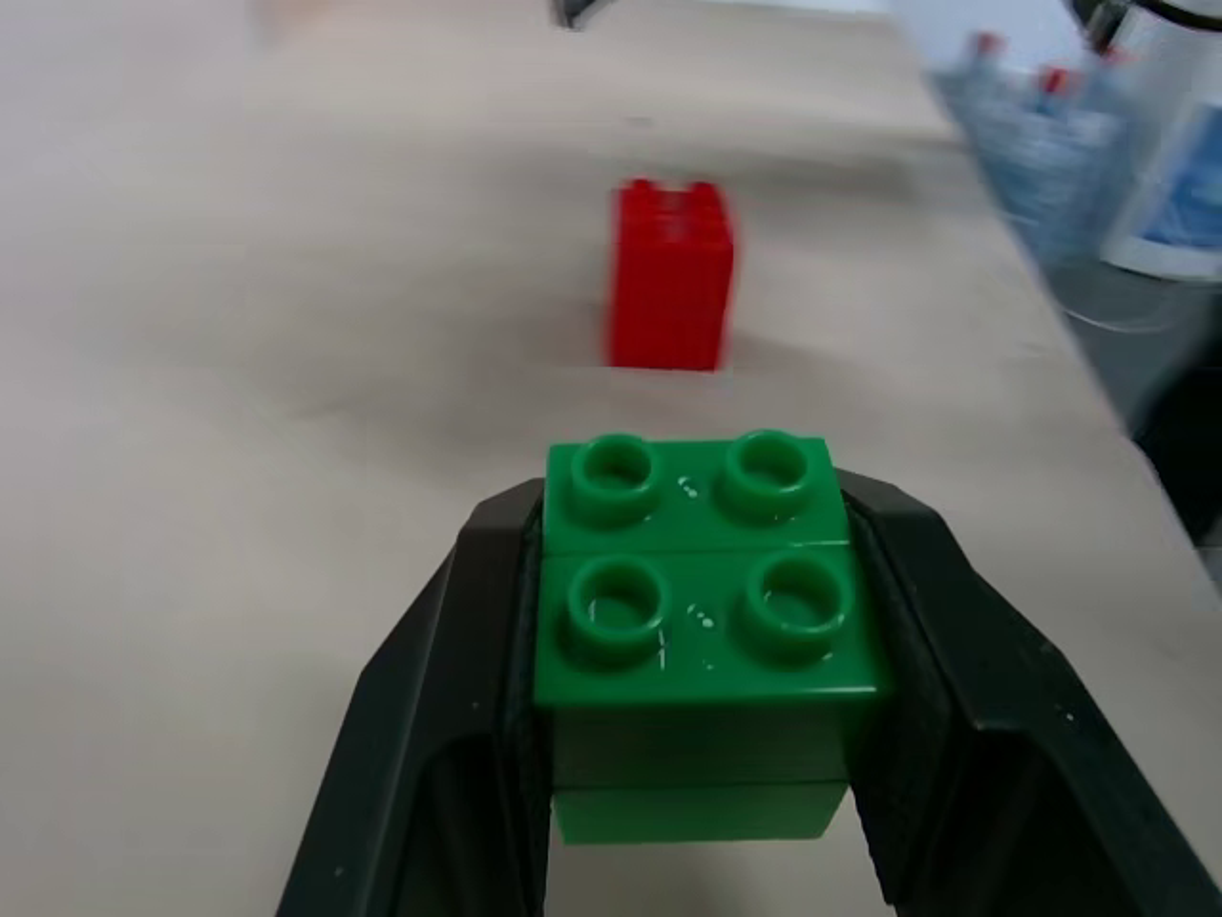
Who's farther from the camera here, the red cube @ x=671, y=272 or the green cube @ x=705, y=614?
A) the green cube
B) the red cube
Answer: B
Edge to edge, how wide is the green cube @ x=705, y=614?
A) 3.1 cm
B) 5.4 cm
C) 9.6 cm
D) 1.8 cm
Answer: A
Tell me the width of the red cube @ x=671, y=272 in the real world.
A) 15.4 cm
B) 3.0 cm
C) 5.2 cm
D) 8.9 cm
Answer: B
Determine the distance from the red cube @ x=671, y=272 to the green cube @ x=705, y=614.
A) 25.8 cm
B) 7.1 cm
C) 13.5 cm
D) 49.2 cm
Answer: C
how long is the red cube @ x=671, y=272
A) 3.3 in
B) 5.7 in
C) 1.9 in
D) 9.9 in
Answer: C
